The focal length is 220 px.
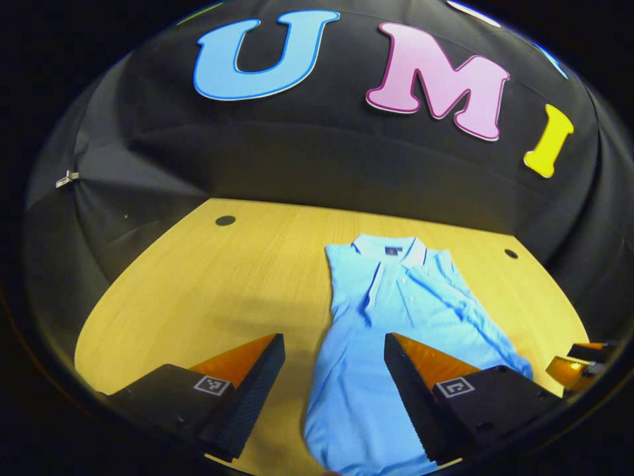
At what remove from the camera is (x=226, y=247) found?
41.2 centimetres

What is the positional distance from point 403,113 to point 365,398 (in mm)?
549

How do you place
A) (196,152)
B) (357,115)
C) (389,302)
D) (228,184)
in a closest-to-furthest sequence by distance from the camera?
1. (389,302)
2. (357,115)
3. (196,152)
4. (228,184)

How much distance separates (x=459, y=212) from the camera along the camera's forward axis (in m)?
0.52

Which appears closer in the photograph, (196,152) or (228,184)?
(196,152)

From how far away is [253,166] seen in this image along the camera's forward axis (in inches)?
19.74

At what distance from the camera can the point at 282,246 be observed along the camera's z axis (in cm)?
42.9

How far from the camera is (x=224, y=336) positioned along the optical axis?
23.7 cm

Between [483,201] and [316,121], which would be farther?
[483,201]

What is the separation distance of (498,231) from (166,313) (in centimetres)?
93.1

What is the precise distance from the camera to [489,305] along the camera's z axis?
28.2 cm

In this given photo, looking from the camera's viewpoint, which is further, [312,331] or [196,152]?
[196,152]

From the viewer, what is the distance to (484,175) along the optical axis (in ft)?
1.34

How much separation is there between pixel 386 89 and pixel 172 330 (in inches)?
23.92

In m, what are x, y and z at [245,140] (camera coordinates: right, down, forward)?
(-0.177, -0.264, 0.438)

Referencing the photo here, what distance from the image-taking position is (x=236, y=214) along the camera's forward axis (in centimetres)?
54.2

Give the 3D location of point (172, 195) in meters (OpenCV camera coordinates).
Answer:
(-0.461, -0.153, 0.542)

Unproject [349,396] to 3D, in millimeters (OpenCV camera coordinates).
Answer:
(31, 202, 172)

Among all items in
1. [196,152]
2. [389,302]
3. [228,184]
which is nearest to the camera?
[389,302]

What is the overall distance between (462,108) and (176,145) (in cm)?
72.3

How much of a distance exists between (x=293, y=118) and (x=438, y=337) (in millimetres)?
534

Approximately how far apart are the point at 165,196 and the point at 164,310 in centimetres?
45.5

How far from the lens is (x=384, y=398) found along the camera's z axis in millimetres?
166
